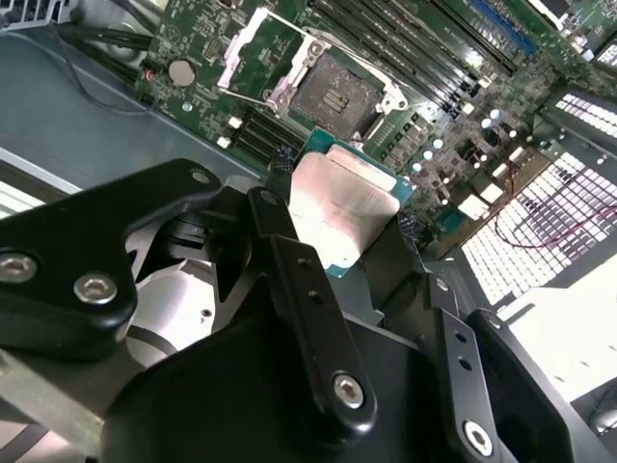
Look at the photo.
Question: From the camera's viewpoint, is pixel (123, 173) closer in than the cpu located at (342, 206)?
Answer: no

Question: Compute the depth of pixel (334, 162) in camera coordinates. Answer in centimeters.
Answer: approximately 13.6 centimeters

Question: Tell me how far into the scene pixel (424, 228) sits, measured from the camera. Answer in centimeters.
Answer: approximately 37.6 centimeters

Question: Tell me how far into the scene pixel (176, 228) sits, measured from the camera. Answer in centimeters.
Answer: approximately 9.9 centimeters

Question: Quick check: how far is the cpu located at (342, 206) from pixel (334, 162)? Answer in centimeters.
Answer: approximately 1.8 centimeters

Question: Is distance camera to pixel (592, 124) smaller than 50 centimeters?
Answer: yes

